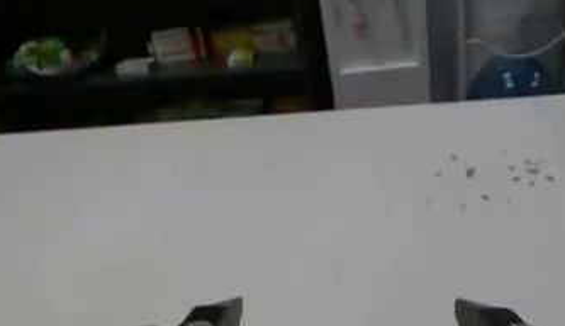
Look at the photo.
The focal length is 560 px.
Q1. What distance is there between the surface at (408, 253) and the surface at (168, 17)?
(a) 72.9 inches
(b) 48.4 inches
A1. a

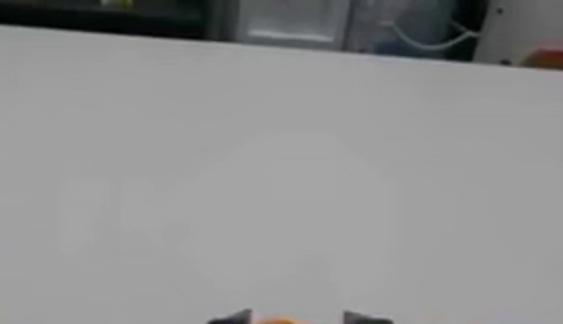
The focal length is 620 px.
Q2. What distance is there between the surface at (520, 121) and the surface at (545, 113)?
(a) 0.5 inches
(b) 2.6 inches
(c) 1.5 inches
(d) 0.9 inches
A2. c

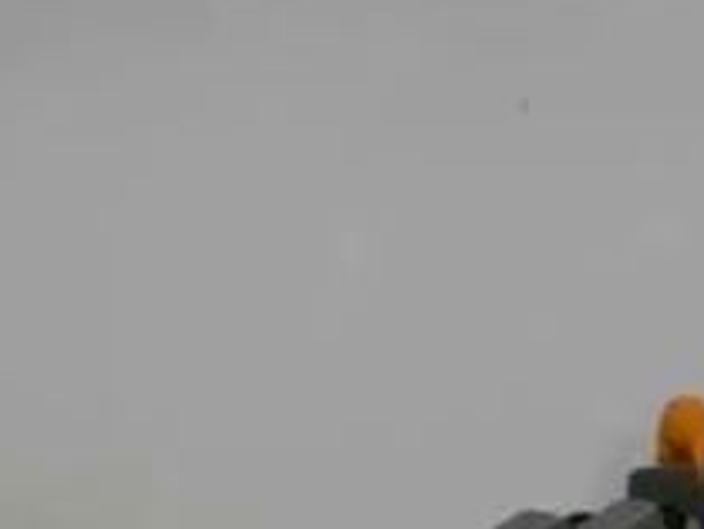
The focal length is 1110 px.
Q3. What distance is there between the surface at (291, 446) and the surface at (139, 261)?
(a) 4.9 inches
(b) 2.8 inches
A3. b

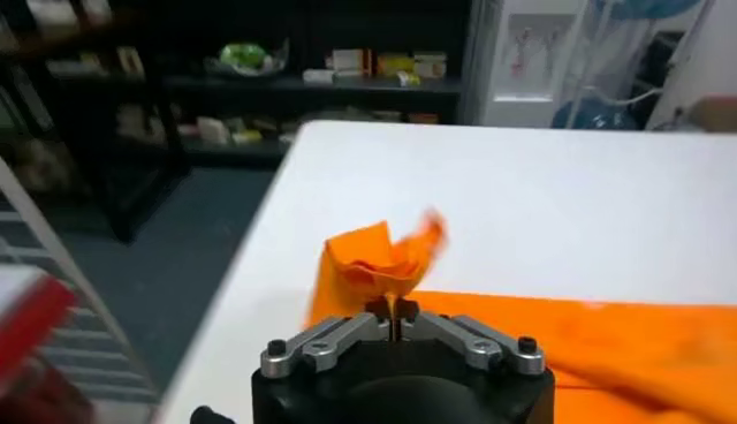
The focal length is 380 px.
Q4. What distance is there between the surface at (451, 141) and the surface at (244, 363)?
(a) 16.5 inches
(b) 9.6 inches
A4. a

